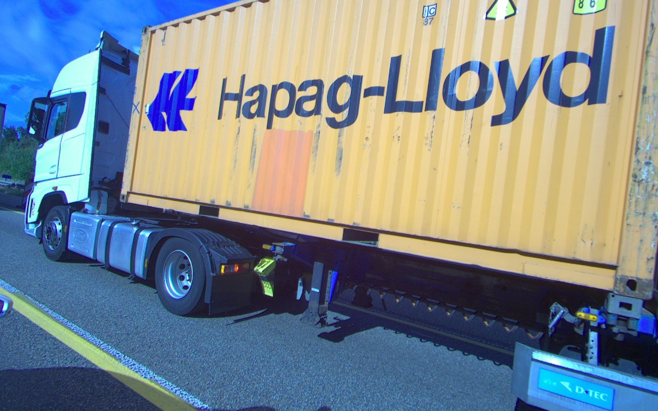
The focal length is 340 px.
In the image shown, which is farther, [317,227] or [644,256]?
[317,227]

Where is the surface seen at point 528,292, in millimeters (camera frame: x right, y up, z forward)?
(1893, -714, 3228)

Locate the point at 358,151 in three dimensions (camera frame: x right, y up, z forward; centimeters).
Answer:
(26, 57, 313)

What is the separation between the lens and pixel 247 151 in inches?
152

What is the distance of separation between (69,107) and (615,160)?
8.03m

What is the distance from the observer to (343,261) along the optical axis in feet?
12.5

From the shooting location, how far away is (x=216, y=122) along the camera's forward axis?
13.6ft

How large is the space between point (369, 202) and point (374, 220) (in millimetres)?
160

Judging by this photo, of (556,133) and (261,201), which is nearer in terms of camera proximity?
(556,133)

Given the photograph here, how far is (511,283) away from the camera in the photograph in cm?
329

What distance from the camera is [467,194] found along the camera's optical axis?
2.61 m

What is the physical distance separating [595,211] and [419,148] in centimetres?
128

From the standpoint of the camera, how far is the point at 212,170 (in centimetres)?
415

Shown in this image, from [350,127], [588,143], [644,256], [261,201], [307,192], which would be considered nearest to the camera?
[644,256]

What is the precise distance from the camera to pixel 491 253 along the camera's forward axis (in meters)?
2.53

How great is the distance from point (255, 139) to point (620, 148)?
318cm

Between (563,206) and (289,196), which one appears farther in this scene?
(289,196)

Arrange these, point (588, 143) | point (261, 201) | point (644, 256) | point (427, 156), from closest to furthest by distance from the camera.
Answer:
point (644, 256) < point (588, 143) < point (427, 156) < point (261, 201)

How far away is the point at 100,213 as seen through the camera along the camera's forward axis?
221 inches

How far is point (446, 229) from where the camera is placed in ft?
8.89

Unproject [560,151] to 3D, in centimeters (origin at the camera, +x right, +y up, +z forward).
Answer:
(157, 42, 231)

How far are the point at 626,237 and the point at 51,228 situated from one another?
801 centimetres

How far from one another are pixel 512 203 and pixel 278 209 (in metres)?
2.17
